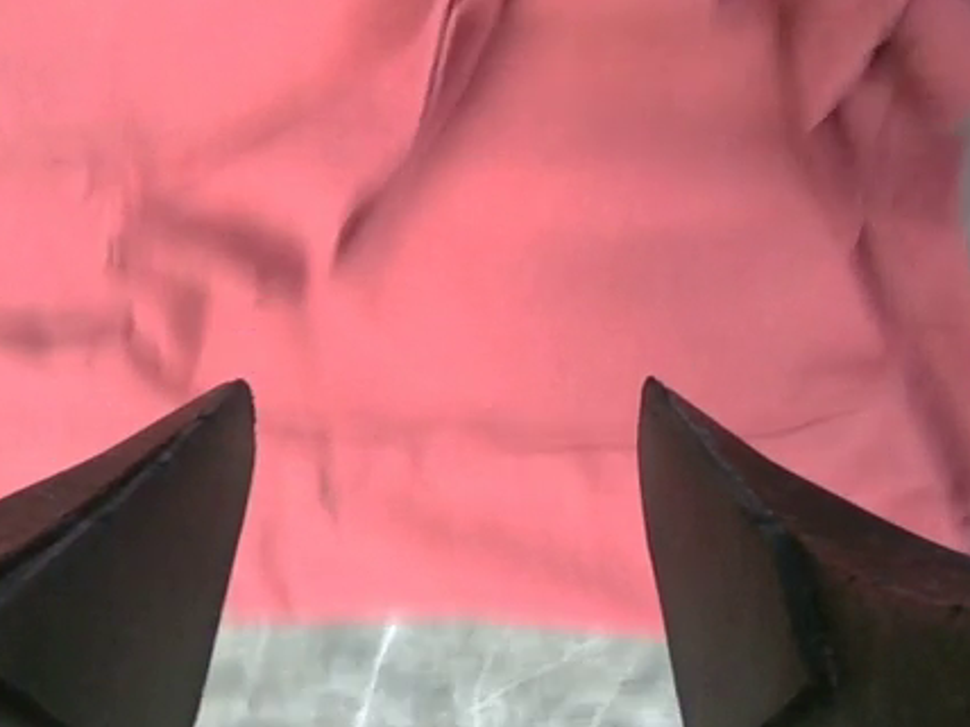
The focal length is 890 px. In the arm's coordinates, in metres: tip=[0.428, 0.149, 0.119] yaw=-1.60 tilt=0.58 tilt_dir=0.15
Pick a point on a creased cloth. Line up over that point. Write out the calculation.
Creased cloth: pixel (413, 96)
Where the gripper would land: (503, 251)
Gap right in the picture ~ -0.024 m
Gap up in the picture ~ 0.041 m
Picture right, in the arm's axes = (cos(yaw), sin(yaw)) = (cos(-1.60), sin(-1.60)) = (-0.029, -1.000)
Picture up, in the arm's axes = (-sin(yaw), cos(yaw)) = (1.000, -0.029)
Move = gap right * picture right + gap up * picture up = -0.024 * (-0.029, -1.000) + 0.041 * (1.000, -0.029) = (0.042, 0.023) m
New position = tip + move = (0.428, 0.149) + (0.042, 0.023) = (0.470, 0.172) m
Length of the move = sqrt(0.042**2 + 0.023**2) = 0.048 m
Lined up to begin with (within 0.02 m)? 0.048 >= 0.02, so no
